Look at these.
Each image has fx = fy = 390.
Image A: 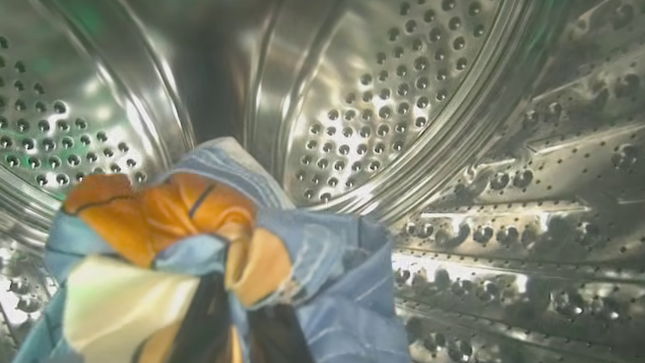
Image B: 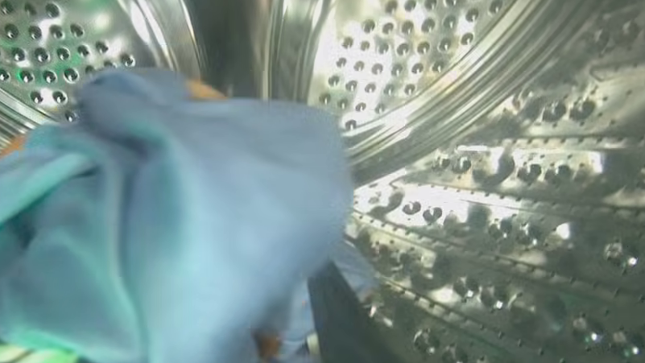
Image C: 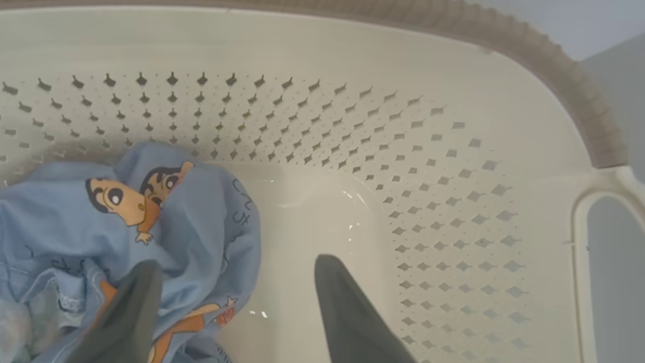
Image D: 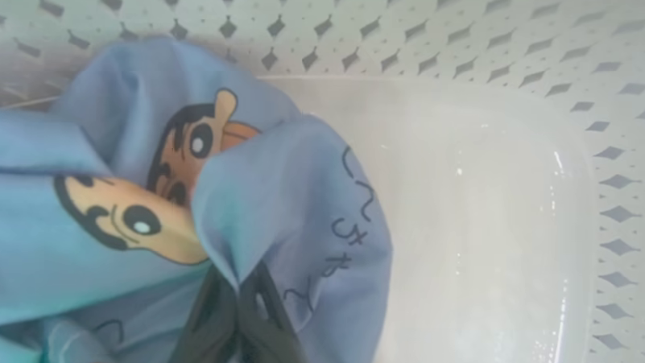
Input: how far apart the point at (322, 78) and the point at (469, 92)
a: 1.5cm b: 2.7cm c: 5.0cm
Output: c
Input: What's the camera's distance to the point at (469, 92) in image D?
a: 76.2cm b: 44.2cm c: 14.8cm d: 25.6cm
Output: c
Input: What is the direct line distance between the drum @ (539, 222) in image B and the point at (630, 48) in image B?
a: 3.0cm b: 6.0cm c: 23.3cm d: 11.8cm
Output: d
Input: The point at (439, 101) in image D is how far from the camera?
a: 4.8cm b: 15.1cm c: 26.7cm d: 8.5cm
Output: b
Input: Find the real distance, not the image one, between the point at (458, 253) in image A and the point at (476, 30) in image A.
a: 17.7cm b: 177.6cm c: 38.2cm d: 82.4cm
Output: a
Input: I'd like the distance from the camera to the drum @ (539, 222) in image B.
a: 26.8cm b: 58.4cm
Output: a
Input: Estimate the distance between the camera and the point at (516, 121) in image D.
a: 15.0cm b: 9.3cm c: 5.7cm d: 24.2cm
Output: a
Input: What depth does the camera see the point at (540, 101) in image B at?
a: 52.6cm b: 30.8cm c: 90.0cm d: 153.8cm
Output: b
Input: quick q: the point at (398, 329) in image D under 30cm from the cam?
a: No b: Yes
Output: b
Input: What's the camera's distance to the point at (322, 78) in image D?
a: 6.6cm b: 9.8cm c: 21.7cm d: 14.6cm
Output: d
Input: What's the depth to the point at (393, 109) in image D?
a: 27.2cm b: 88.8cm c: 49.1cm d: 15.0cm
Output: d
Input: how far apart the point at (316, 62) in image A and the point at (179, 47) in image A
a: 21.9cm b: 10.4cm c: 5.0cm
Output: b
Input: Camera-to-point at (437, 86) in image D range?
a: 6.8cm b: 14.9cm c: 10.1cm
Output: b
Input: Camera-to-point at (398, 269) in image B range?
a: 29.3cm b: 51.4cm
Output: a
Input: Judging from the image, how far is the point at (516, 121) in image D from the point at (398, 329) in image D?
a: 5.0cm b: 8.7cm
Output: b
